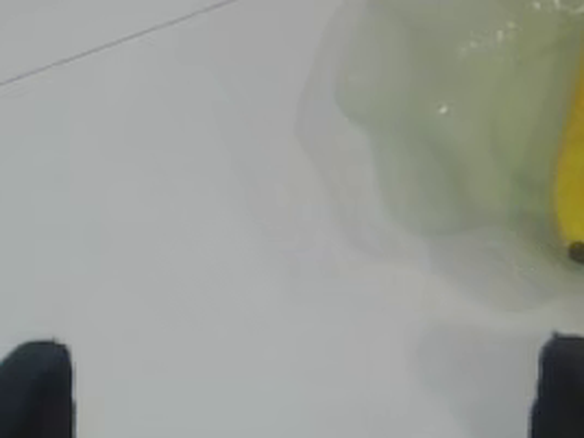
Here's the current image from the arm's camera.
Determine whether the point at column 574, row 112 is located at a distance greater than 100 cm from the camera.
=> No
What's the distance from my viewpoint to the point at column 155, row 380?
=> 49.3 cm
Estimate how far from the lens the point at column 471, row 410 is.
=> 45.0 cm
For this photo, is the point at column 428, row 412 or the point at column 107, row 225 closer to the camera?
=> The point at column 428, row 412
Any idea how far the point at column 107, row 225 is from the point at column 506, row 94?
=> 20.8 cm
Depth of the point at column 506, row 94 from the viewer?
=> 51.8 cm
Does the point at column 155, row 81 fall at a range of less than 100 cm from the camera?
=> Yes
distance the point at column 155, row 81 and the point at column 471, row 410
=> 24.9 cm
